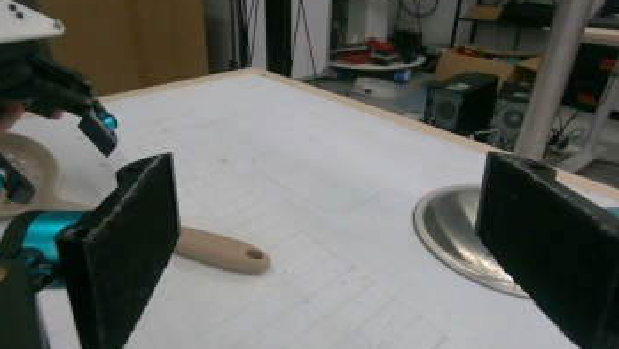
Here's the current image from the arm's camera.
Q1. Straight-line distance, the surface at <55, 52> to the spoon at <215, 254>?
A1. Around 2100 mm.

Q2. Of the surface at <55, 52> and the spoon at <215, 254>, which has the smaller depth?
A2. That would be the spoon at <215, 254>.

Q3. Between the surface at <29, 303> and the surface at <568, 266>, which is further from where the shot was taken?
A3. The surface at <568, 266>, I'd say.

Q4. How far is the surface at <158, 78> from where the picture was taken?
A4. Maybe 2125 mm.

